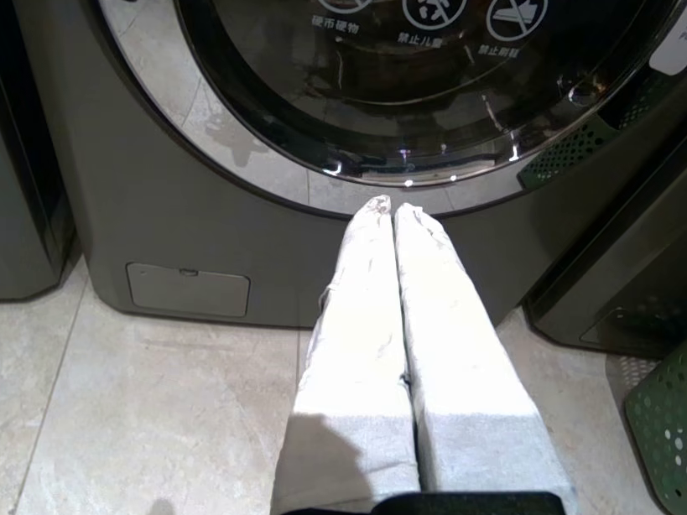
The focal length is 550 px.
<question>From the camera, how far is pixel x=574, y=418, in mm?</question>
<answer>882 millimetres from the camera.</answer>
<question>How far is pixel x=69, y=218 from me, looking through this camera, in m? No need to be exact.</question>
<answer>Looks like 0.80 metres.</answer>
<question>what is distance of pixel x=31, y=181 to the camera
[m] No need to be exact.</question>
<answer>Around 0.67 metres.</answer>
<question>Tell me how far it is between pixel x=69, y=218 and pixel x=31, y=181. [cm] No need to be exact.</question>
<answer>I'd say 14 centimetres.</answer>
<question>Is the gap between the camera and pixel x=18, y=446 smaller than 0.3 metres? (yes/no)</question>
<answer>No</answer>
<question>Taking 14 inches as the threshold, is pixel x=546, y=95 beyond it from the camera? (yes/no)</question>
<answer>Yes</answer>
